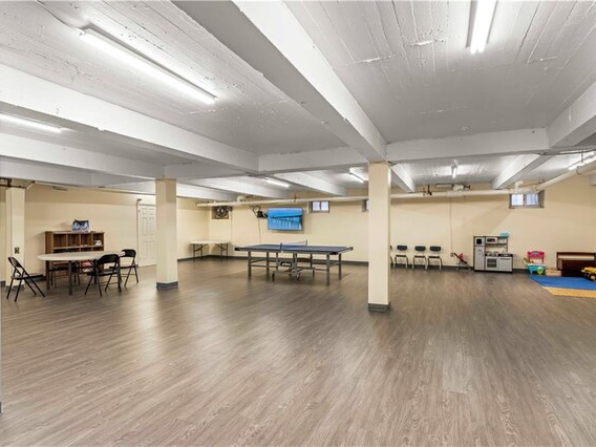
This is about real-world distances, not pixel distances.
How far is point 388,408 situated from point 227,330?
260 cm

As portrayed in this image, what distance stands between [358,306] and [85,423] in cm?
428

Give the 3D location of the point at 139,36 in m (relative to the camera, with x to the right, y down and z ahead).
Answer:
(-1.16, -1.37, 2.37)

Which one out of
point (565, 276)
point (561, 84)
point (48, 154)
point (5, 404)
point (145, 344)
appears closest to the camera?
point (5, 404)

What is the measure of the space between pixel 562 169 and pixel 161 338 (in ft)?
31.3

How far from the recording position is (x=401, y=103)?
369cm

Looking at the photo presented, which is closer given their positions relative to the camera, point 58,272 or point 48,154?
point 48,154

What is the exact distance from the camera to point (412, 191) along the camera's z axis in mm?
9977

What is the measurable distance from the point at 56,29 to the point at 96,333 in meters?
3.69

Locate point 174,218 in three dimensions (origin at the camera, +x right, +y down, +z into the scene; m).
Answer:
(-2.92, -0.11, 7.69)

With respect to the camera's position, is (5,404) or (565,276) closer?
(5,404)

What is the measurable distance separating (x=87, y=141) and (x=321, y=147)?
3.88 metres

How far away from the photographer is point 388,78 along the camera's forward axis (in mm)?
3055

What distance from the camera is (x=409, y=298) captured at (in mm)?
6398

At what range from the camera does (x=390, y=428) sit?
7.52ft

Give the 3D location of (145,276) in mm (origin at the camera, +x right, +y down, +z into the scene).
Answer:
(-4430, 1539, 9434)

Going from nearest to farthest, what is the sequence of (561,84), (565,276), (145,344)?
(561,84), (145,344), (565,276)

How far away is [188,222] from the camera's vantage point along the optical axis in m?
13.7

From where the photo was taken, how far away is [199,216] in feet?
47.0

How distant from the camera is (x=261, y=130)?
4.77m

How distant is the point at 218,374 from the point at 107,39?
118 inches

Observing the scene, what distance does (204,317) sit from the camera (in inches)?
202

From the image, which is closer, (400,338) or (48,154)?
(400,338)
